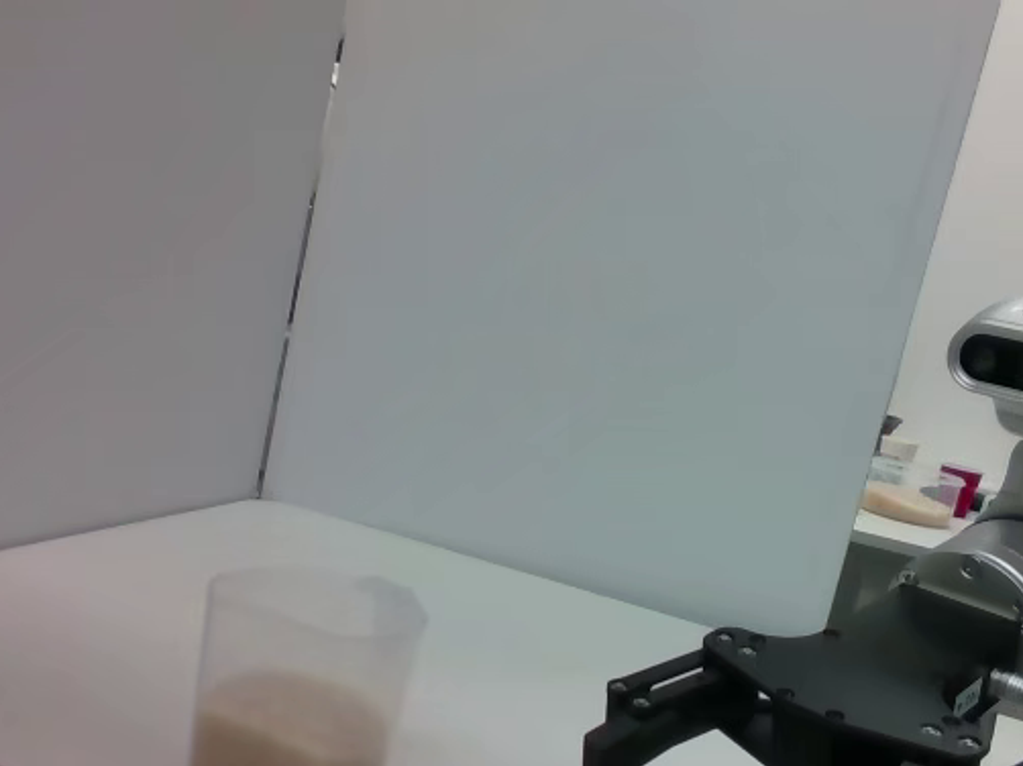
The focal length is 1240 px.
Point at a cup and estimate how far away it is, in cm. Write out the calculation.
Pixel: (296, 709)
Opposite edges: (194, 703), (396, 727)
Size in pixels = sqrt((396 - 194)**2 + (727 - 703)**2) = 203 px
Actual size ~ 6.2 cm
Distance = focal length * actual size / size in pixels = 1240 * 6.2 / 203 = 37.9 cm
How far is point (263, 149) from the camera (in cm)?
75.6
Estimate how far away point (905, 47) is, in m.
0.74
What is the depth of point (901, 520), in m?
2.07
